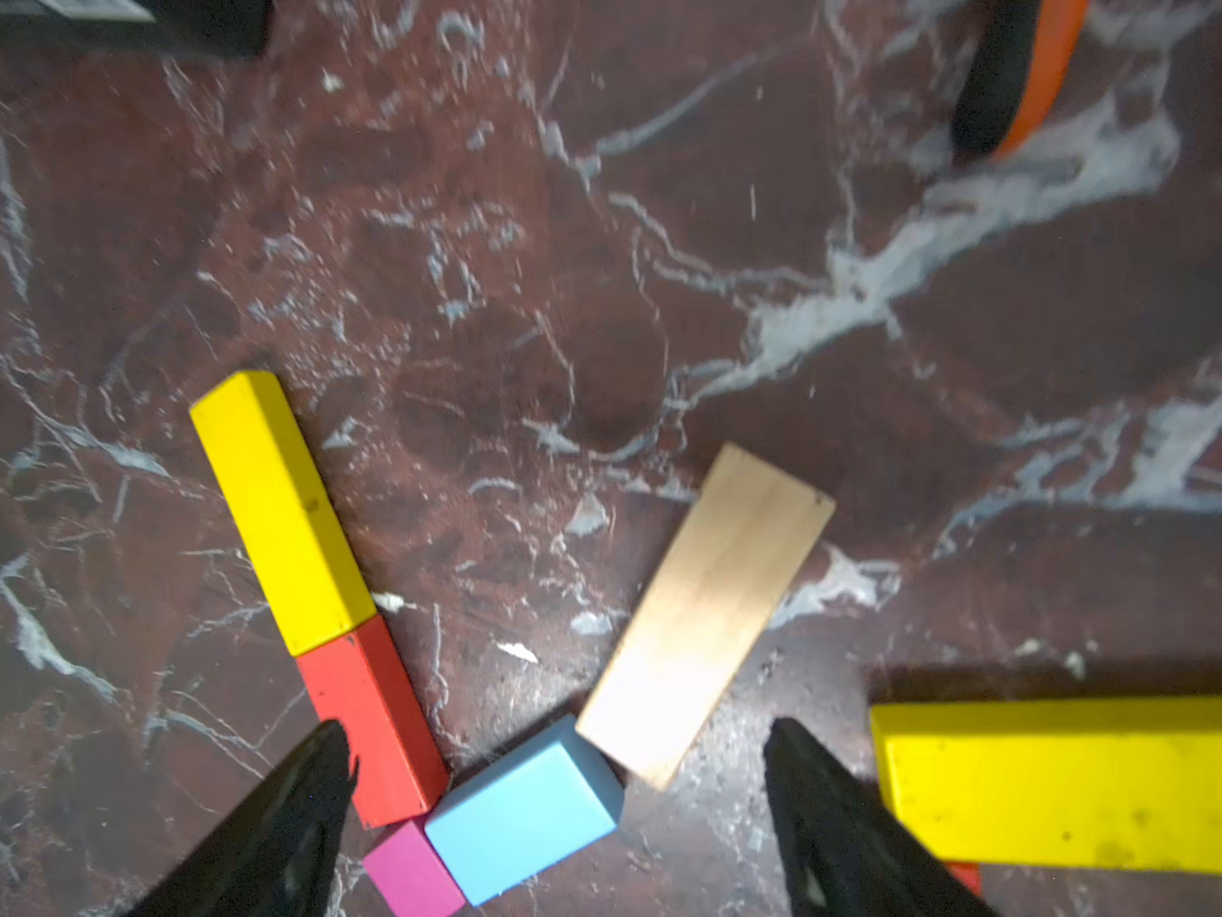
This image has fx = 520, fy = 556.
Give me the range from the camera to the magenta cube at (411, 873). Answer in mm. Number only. 172
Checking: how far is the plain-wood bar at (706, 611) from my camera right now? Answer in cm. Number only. 13.7
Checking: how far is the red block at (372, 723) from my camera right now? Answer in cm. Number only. 17.2
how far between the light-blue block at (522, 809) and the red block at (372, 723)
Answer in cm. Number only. 5.6
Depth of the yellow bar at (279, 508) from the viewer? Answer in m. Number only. 0.176
